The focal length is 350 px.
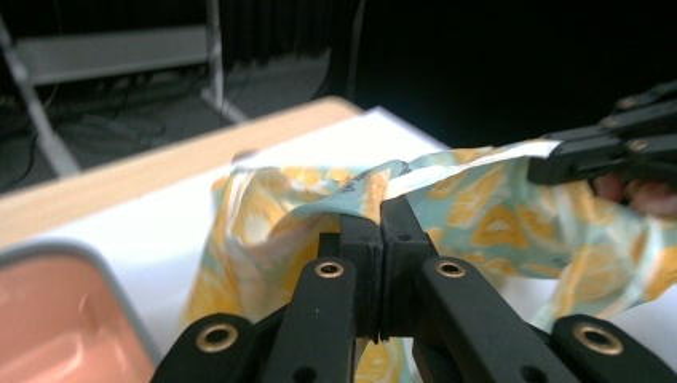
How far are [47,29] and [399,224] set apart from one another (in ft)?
5.22

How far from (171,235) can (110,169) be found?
0.449 feet

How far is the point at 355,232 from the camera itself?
88 mm

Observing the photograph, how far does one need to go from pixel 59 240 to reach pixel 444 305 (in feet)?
0.73

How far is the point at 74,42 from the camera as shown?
113.8 cm

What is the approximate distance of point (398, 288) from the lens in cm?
8.2

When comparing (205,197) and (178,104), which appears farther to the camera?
(178,104)

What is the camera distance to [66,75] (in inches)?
46.46

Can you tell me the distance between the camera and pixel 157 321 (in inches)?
10.16

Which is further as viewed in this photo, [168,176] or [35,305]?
[168,176]

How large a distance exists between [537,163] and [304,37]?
1.82 m

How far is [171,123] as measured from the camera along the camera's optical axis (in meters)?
1.41

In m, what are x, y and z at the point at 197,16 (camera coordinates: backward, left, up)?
(-1.364, 0.555, 0.693)

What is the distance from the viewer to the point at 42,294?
0.20 m

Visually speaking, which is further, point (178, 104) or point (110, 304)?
point (178, 104)

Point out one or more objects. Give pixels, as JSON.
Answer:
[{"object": "cloth", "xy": [264, 216]}]

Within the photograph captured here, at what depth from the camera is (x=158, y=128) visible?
1.37 m

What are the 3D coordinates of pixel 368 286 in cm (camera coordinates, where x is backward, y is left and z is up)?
(-8.1, -0.7, -2.3)
